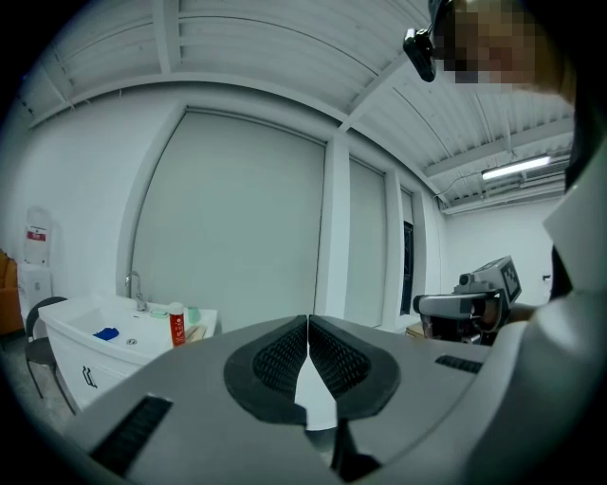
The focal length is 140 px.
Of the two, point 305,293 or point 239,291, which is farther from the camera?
point 305,293

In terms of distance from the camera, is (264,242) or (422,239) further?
(422,239)

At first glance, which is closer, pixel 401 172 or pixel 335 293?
pixel 335 293

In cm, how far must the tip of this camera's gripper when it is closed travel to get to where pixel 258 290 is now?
109.9

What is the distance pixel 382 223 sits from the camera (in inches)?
69.56

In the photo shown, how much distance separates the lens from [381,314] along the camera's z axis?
5.397 feet

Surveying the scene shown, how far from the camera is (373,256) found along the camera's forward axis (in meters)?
1.634

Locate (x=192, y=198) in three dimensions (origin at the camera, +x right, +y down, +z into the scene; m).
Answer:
(-0.891, -0.358, 0.925)

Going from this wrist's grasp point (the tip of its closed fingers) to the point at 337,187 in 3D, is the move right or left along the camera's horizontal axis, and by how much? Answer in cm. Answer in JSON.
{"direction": "right", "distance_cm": 29.7}

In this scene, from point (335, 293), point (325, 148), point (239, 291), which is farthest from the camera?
point (325, 148)

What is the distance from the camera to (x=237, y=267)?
3.409 ft

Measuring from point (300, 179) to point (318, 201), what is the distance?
0.281 m

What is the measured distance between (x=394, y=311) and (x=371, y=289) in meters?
0.456

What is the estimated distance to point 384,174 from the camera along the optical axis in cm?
188.5

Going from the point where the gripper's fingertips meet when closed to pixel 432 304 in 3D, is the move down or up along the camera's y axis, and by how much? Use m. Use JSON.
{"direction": "down", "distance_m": 0.020}

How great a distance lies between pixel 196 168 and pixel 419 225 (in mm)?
3155

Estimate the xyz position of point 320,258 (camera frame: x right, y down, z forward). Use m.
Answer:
(0.136, 0.134, 1.323)

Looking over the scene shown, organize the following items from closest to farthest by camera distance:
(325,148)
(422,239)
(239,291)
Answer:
(239,291)
(325,148)
(422,239)

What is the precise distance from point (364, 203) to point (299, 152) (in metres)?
0.971

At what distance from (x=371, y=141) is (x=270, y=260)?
197.6 centimetres

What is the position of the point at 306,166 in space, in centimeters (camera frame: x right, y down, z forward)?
(1.4, -81.1, 138.4)

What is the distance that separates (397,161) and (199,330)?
2.909m

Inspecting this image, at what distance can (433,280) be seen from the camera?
6.758ft

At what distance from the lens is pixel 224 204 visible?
1032mm

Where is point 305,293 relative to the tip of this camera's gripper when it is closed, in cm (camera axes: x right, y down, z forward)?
(-0.5, 39.8, 115.1)

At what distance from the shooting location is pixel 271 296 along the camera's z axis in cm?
112.8

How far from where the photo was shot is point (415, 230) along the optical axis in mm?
2172
